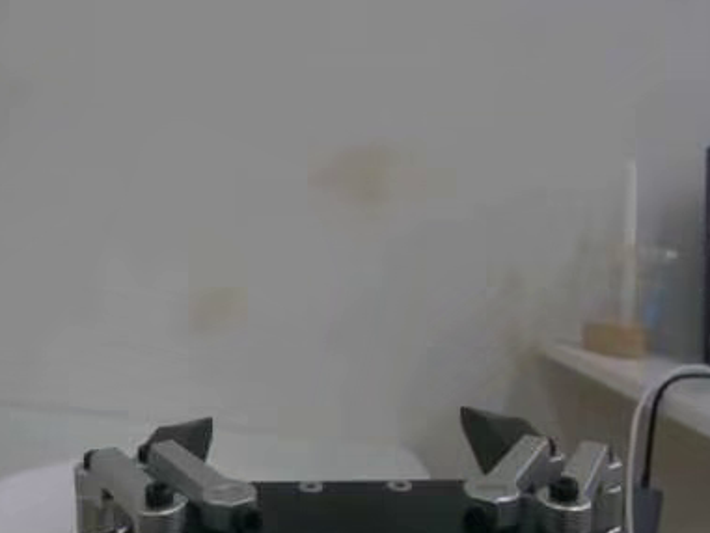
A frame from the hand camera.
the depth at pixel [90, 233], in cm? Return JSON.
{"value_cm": 69.0}
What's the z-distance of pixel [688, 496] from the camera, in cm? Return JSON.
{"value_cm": 83.0}
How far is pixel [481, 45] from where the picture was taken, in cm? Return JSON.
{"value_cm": 75.0}
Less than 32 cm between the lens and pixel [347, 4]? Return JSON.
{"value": false}
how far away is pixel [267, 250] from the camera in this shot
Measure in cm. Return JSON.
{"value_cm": 72.3}
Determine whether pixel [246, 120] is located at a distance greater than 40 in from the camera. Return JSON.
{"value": false}
